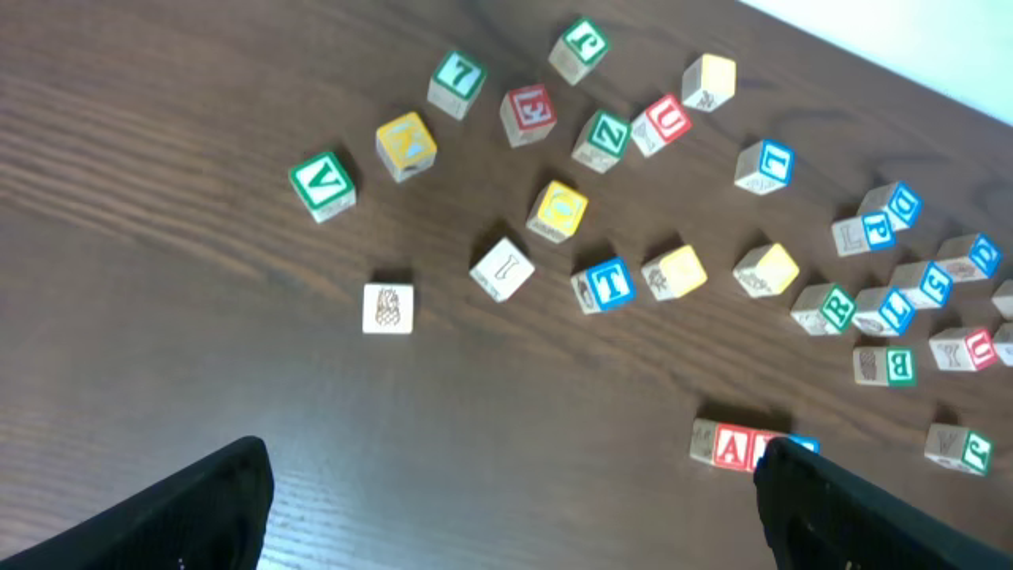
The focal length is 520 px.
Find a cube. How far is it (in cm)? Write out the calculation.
Location: (500, 271)
Edge pixels: (484, 289), (521, 252)
Apparent span = sqrt((521 - 484)**2 + (289 - 252)**2) = 52 px
Real span ~ 3.5 cm
Distance = focal length * real span / apparent span = 520 * 3.5 / 52 = 35.0 cm
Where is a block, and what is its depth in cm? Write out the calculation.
Location: (405, 144)
Edge pixels: (381, 159), (429, 135)
Apparent span = sqrt((429 - 381)**2 + (159 - 135)**2) = 54 px
Real span ~ 3.5 cm
Distance = focal length * real span / apparent span = 520 * 3.5 / 54 = 33.7 cm
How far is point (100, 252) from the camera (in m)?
0.31
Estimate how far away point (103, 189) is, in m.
0.32
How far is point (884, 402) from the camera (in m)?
0.45
